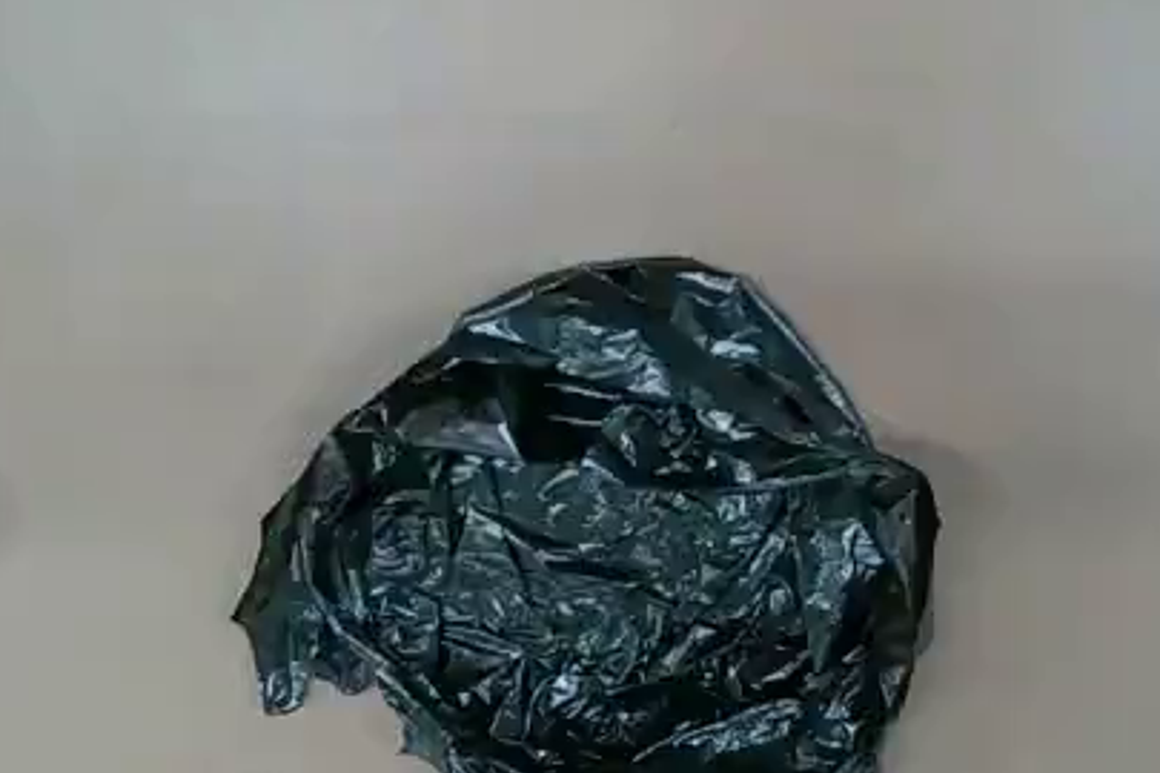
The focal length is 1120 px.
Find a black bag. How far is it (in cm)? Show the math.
Position in the image: (617, 548)
Edge pixels: (356, 410), (896, 713)
Span in pixels = √((896 - 356)² + (713 - 410)²) = 619 px
True span ≈ 33.9 cm
Depth = focal length × true span / span in pixels = 1120 × 33.9 / 619 = 61.3 cm
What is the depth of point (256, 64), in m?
0.588
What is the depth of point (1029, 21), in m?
0.582
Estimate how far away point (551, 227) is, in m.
0.607
